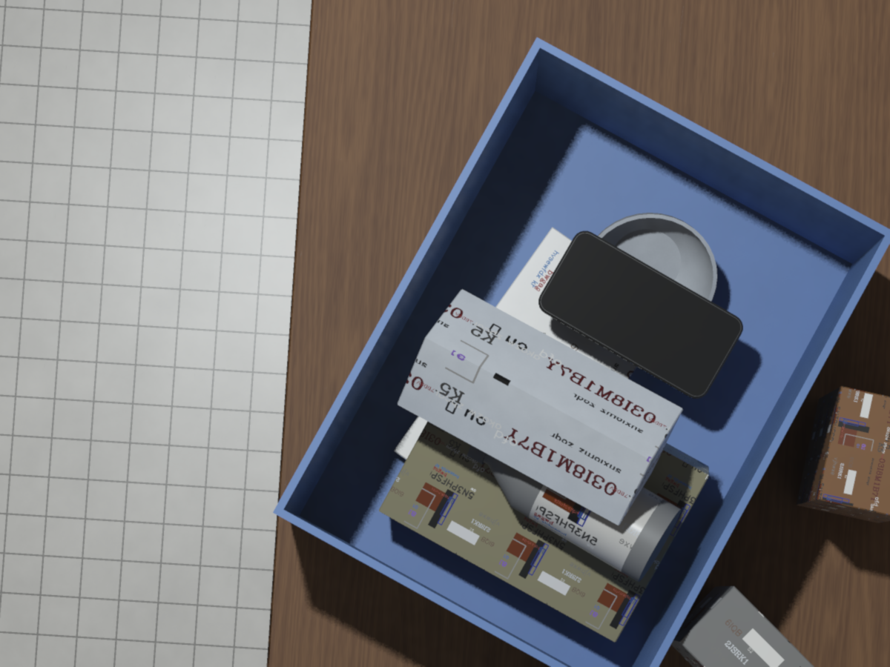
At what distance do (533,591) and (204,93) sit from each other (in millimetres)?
1062

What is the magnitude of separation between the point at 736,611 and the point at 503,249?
0.385m

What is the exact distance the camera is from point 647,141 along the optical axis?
8.692 feet

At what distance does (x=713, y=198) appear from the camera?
2.700 metres

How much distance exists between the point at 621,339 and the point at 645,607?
225mm

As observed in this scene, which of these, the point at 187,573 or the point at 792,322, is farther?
the point at 187,573

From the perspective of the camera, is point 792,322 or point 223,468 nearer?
point 792,322

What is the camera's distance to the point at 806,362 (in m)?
2.586

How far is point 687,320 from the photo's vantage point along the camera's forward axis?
2604mm

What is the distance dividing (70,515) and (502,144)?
979 millimetres

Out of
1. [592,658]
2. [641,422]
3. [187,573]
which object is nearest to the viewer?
[641,422]

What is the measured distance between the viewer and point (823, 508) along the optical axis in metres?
2.643

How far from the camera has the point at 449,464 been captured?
2601 mm

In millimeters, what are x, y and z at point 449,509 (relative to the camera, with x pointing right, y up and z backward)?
(3, -136, -2604)

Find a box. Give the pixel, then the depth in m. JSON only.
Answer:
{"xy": [539, 406], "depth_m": 2.472}

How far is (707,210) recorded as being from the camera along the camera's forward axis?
8.856ft

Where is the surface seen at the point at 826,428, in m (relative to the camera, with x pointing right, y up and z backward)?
(0.289, -0.072, -2.566)

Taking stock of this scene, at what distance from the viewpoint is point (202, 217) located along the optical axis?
3.503 metres
